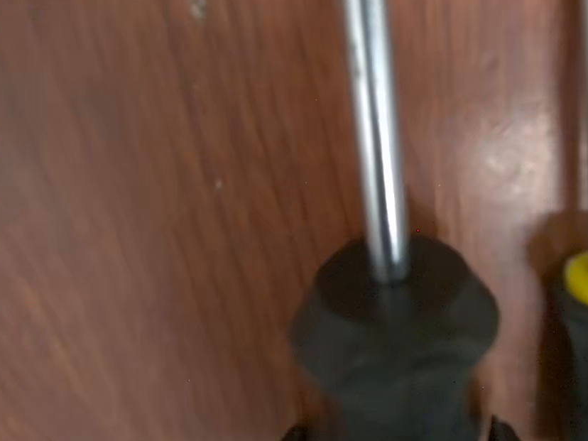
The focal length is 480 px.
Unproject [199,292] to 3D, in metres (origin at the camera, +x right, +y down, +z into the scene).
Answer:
(-0.015, 0.011, 0.090)

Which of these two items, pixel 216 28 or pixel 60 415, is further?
pixel 60 415

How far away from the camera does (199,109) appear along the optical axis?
75 millimetres

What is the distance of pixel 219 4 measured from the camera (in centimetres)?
6.7

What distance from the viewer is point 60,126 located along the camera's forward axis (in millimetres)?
79

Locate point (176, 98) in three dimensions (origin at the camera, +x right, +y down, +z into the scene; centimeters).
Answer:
(-1.6, -1.7, 7.4)

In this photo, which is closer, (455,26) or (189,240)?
(455,26)

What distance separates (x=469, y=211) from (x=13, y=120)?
0.231 feet

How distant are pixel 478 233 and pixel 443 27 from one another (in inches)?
1.33

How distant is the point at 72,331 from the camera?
0.097 m

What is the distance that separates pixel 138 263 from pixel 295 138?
0.034m

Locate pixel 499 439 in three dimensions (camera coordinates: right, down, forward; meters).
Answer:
(0.037, 0.037, 0.084)

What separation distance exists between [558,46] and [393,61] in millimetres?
25

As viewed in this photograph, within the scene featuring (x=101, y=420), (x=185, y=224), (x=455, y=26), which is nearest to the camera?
(x=455, y=26)

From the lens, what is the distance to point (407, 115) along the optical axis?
0.233 feet

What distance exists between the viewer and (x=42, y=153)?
0.081 meters

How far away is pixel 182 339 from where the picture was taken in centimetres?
9.5

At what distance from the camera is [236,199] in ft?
0.267

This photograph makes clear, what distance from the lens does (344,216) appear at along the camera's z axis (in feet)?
0.264

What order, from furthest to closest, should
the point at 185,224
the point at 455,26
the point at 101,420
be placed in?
the point at 101,420 → the point at 185,224 → the point at 455,26

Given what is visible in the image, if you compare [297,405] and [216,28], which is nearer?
[216,28]

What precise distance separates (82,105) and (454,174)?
57mm
